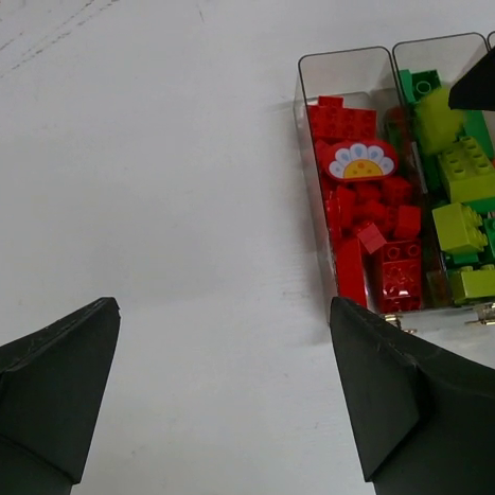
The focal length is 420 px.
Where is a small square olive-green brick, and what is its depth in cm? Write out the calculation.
Location: (471, 285)
Edges: (477, 270), (481, 298)
Size in the image = √((481 − 477)² + (298 − 270)²) = 28 px
Physical size ≈ 2.1 cm
Depth = focal length × physical size ÷ size in the image = 420 × 2.1 ÷ 28 = 31.5 cm
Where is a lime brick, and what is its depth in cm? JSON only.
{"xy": [469, 172], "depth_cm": 30.9}
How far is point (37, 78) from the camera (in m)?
0.429
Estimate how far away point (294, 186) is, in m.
0.386
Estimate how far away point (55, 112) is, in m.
0.418
